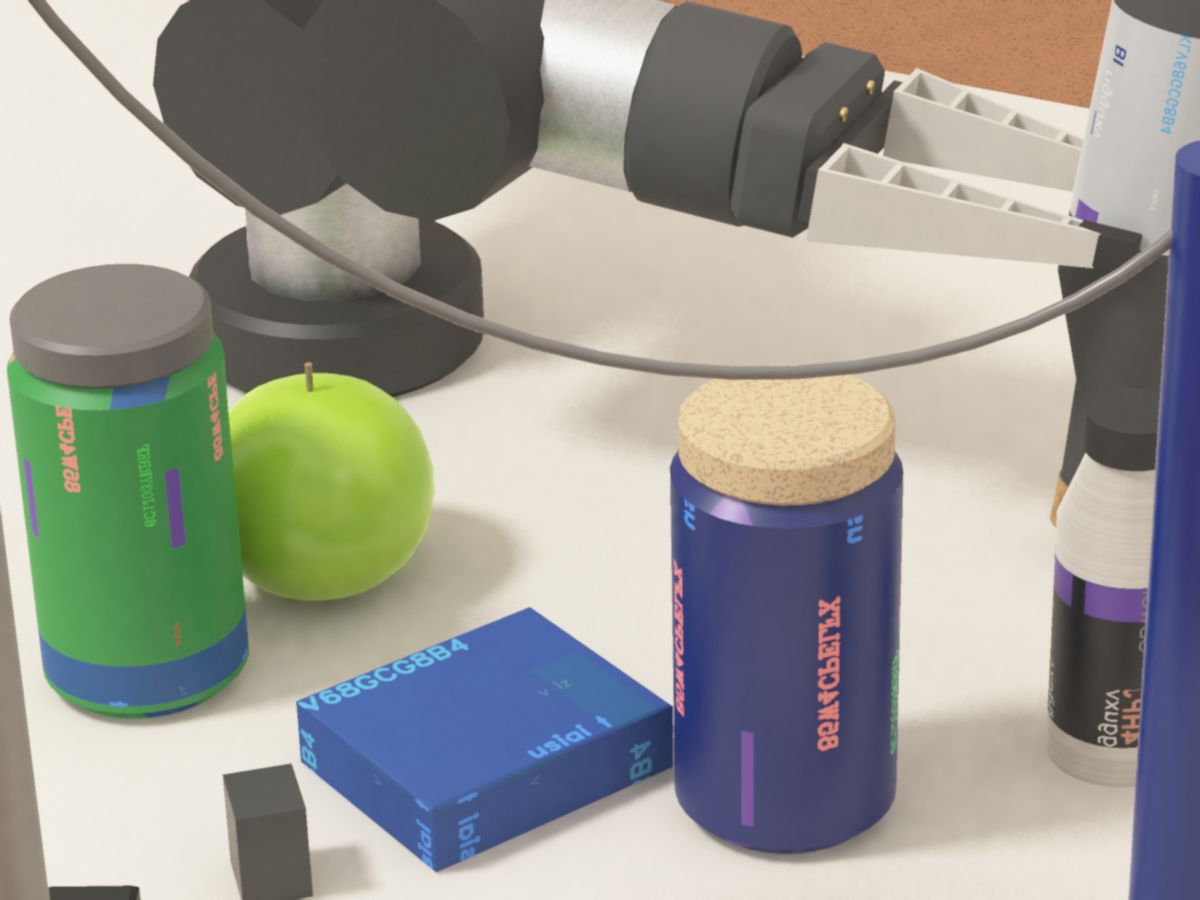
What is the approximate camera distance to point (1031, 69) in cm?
329.7

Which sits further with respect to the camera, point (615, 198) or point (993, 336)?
point (615, 198)

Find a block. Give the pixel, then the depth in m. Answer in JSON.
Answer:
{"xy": [268, 834], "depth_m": 1.023}

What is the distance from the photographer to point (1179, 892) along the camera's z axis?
3.089 ft

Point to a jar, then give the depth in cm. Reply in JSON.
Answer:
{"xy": [128, 489], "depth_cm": 108.0}

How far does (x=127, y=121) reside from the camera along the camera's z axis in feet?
5.159

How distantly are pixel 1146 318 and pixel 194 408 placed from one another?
0.318 meters

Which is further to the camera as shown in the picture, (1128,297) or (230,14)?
(230,14)

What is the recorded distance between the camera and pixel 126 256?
144.4cm

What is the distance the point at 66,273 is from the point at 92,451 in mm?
69

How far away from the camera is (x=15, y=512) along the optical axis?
4.109ft

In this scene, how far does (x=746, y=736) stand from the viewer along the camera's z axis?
1.027 meters

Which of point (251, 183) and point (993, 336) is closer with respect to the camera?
point (993, 336)

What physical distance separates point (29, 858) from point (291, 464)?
234 millimetres

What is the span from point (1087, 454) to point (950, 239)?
11.3 centimetres

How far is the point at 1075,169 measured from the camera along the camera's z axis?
1.188 meters

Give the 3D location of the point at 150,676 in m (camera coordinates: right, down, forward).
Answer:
(-0.148, 0.075, 1.114)

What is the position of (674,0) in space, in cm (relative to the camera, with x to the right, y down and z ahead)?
(7.7, -46.2, 348.0)

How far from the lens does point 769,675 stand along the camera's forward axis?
101.4 cm
